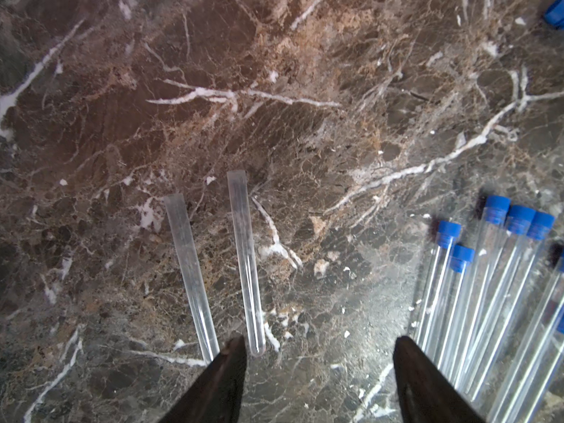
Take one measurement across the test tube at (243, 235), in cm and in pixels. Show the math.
Physical size ~ 15.5 cm
Opposite edges: (236, 170), (257, 355)
Size in pixels = sqrt((257 - 236)**2 + (355 - 170)**2) = 186 px
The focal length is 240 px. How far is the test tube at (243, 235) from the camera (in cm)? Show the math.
Depth = focal length * physical size / size in pixels = 240 * 15.5 / 186 = 20.0 cm
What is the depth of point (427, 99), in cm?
20.8
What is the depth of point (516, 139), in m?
0.206
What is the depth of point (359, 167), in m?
0.211
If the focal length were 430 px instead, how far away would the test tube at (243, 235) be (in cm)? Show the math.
Depth = focal length * physical size / size in pixels = 430 * 15.5 / 186 = 35.8 cm
